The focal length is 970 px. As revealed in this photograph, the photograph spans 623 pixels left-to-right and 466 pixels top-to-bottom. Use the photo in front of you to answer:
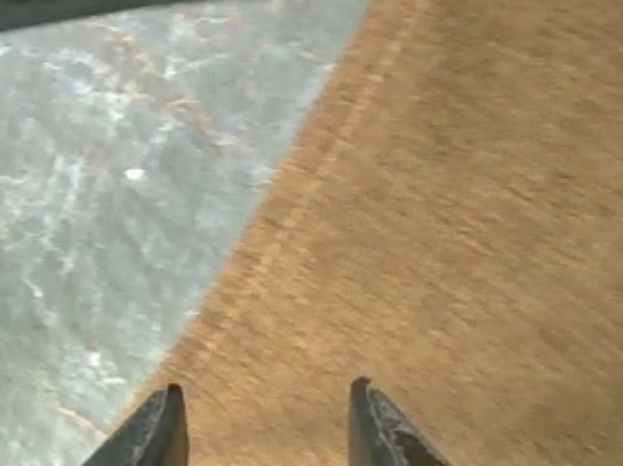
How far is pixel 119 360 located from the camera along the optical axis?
28.8 centimetres

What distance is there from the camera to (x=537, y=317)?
185 millimetres

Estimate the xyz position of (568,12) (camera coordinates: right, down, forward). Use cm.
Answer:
(4.8, -4.1, 18.6)

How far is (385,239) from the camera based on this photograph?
8.28 inches

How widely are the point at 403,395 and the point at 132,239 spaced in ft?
0.383

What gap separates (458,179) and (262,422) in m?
0.084

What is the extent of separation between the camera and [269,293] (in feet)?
0.750

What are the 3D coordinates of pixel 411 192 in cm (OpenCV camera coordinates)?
(2.1, -0.8, 20.5)

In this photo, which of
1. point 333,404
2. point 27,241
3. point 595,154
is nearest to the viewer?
point 595,154

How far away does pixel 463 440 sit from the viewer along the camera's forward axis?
0.632 feet

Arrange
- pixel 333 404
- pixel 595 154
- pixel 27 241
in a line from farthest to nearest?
pixel 27 241
pixel 333 404
pixel 595 154

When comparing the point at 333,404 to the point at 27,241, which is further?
the point at 27,241

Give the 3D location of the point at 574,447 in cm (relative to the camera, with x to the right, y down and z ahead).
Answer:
(4.8, 4.0, 17.7)

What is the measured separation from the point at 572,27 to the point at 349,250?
66mm

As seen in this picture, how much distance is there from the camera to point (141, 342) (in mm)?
282

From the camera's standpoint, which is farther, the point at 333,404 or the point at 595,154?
the point at 333,404

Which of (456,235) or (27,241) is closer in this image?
(456,235)

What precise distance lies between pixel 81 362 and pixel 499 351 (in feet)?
0.521

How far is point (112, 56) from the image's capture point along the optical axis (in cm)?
30.7

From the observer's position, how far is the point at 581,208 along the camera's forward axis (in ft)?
0.594

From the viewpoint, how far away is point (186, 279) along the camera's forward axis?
0.270 metres

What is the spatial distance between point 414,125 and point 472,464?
7.1 centimetres

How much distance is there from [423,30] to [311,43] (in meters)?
0.046
